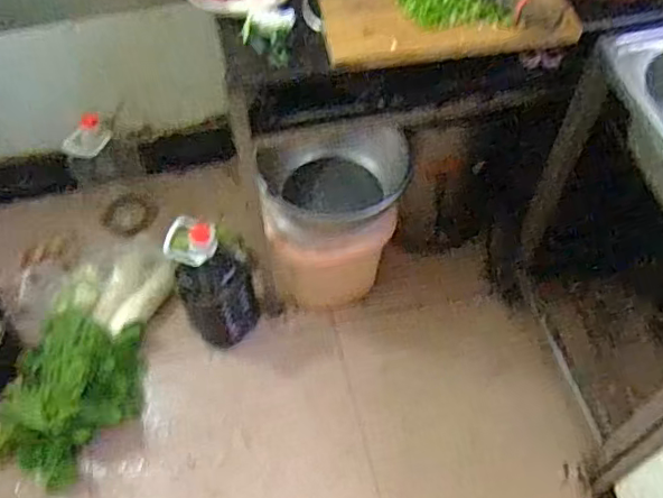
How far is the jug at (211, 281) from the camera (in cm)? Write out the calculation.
Edge pixels: (183, 215), (228, 348)
Actual size ≈ 31.8 cm
Apparent size = √((228 − 183)² + (348 − 215)²) = 140 px
Focal length ≈ 650 px
Distance from the camera = focal length × actual size / apparent size = 650 × 31.8 / 140 = 147.6 cm
